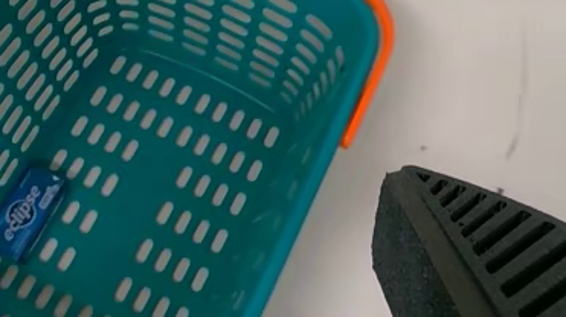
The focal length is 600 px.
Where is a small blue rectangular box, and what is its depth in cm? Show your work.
Pixel: (34, 200)
Opposite edges: (6, 200), (45, 224)
Size in pixels = sqrt((45 - 6)^2 + (224 - 200)^2) = 46 px
Actual size ≈ 4.0 cm
Depth = focal length * actual size / size in pixels = 600 * 4.0 / 46 = 52.2 cm
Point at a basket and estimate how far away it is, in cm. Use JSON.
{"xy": [131, 40], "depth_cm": 57.3}
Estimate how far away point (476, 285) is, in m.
0.08
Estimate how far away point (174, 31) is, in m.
0.54
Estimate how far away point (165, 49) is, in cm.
57.1
